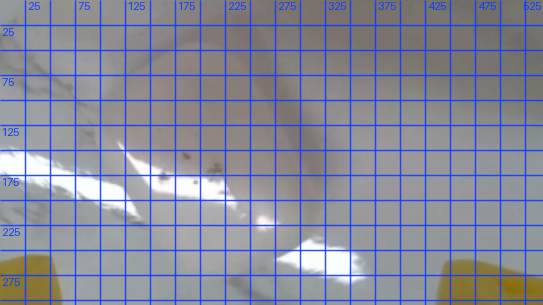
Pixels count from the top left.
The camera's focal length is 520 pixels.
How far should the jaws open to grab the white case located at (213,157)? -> ~4.4 centimetres
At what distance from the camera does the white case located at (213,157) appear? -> ~13.1 centimetres
